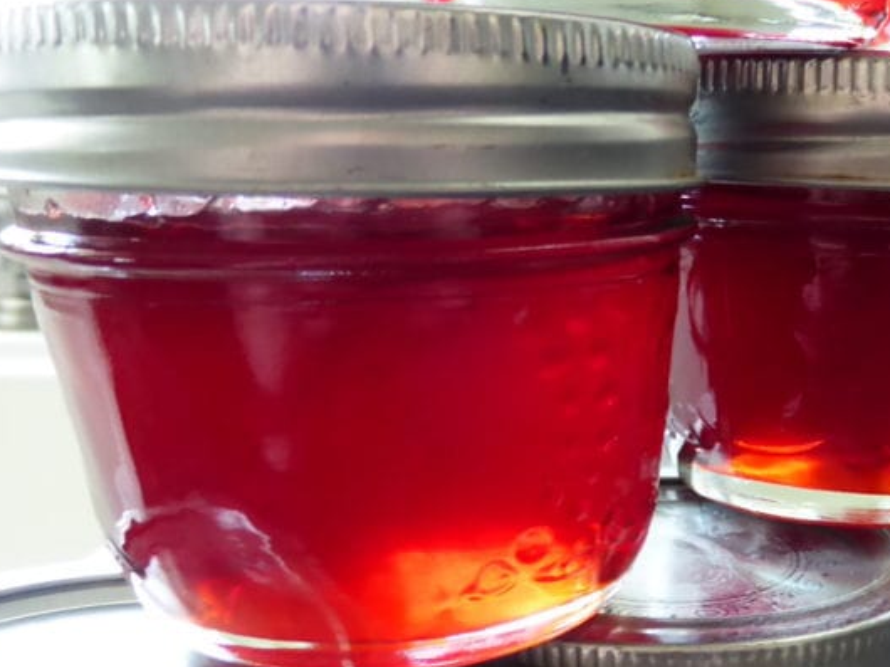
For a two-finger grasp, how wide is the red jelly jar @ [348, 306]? 3 inches
